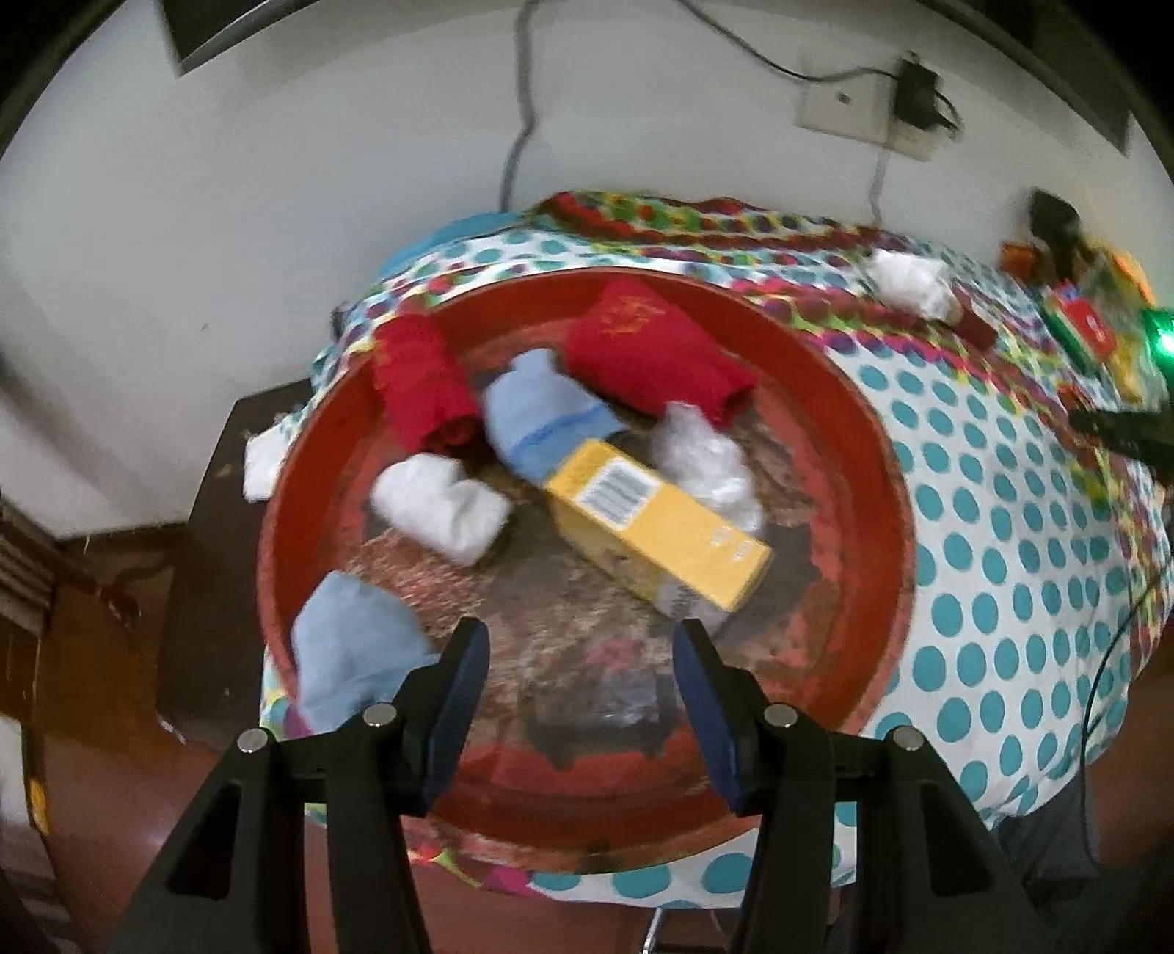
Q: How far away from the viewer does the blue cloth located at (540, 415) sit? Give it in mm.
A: 212 mm
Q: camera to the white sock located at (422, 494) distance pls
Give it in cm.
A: 19.1 cm
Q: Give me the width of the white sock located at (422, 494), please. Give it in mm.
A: 39 mm
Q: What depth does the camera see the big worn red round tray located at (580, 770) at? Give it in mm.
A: 167 mm
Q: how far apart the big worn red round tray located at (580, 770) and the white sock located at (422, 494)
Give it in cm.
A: 13.8 cm
